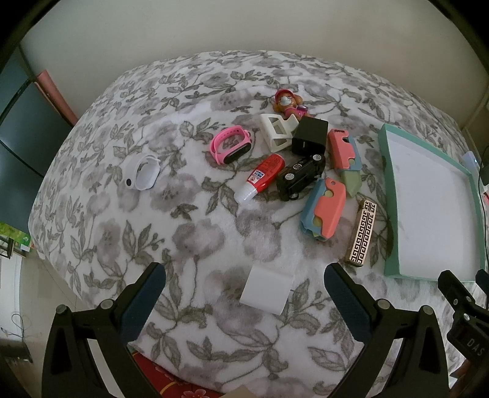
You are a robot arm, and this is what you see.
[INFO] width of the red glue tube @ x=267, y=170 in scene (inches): 1
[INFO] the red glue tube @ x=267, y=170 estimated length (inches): 3
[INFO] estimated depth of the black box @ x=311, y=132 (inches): 8
